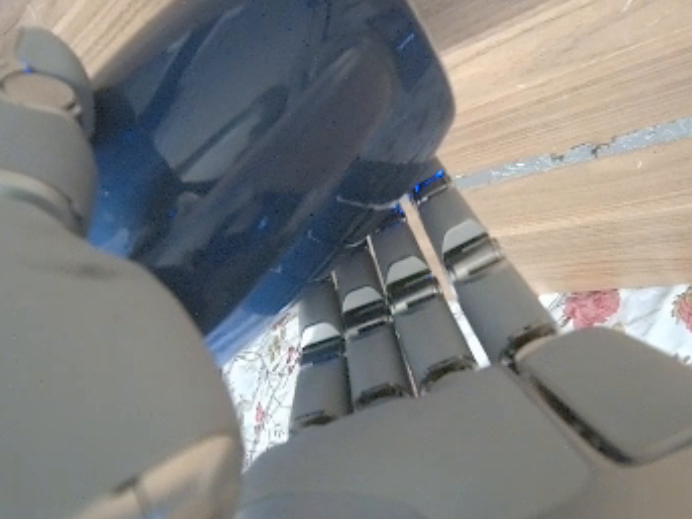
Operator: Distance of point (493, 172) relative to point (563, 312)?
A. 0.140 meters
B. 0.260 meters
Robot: B
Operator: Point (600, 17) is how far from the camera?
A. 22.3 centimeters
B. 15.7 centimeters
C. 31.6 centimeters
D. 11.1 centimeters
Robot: A
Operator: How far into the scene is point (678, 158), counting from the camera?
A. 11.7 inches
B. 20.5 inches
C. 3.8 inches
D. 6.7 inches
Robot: A
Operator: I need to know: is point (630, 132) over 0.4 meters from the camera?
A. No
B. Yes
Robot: A
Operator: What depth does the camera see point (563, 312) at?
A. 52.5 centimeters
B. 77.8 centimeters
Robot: A
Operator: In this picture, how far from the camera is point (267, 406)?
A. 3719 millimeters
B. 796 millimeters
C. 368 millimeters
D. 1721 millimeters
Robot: B
